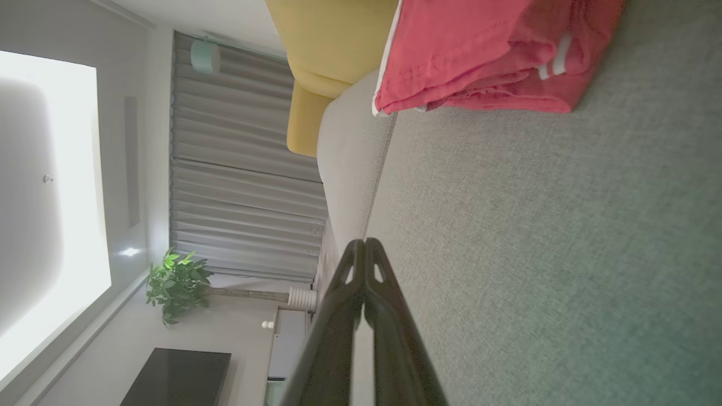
depth margin point (150, 169) over point (72, 369) ... 1.03 m
deeper of point (252, 98) and point (507, 297) ... Point (252, 98)
range to point (76, 368) ... 2.28 m
point (364, 166) depth estimate ... 0.63 m
